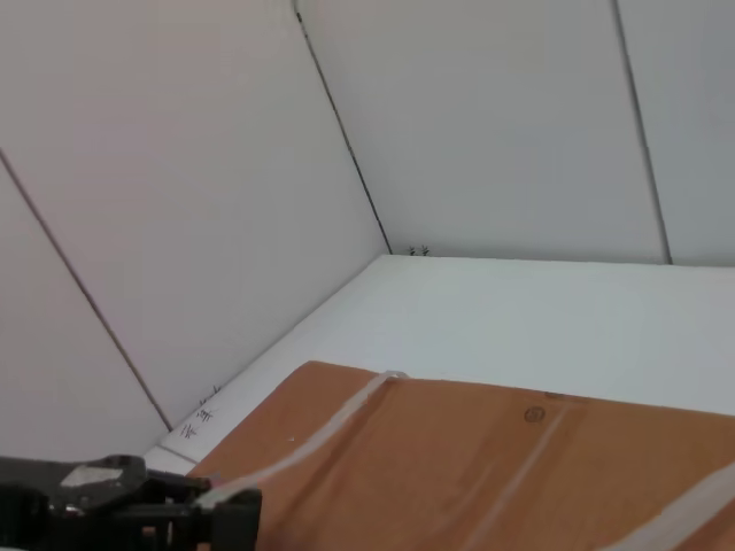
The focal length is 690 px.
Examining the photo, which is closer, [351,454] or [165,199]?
[351,454]

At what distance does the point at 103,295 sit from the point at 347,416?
305 mm

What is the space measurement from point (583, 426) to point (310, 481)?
0.251 meters

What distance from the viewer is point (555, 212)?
84.6 cm

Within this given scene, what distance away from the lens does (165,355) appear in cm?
83.5

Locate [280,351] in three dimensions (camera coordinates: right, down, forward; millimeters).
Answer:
(-125, 99, 922)

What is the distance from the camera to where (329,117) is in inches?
39.60

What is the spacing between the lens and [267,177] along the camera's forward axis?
0.932m

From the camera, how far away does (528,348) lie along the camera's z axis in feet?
2.360

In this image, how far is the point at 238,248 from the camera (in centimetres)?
90.4

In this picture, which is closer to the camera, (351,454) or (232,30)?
(351,454)

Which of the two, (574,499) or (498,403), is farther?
(498,403)

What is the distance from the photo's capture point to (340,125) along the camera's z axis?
1.021 m

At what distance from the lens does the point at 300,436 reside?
0.714 metres

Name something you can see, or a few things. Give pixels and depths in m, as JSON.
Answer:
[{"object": "box", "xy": [481, 458], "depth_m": 0.590}]

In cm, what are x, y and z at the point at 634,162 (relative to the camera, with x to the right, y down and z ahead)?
(27.4, -12.1, 74.1)

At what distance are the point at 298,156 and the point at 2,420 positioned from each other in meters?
0.487

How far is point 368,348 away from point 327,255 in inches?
8.90
